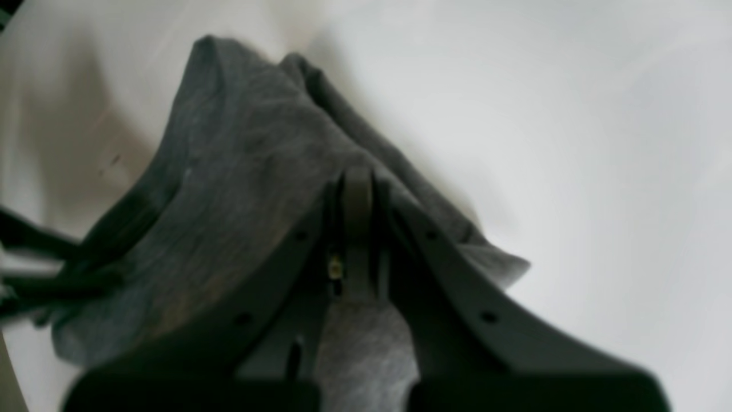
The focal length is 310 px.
Measured in 3D, the distance from the point at 309,241 to the point at 162,348 is 39mm.
Out of the point at 309,241 and the point at 354,81, closest to the camera is the point at 309,241.
Measured point to point, the point at 354,81 and the point at 667,249 are 185mm apart.
The distance from the camera to the point at 617,33 comes out to 163mm.
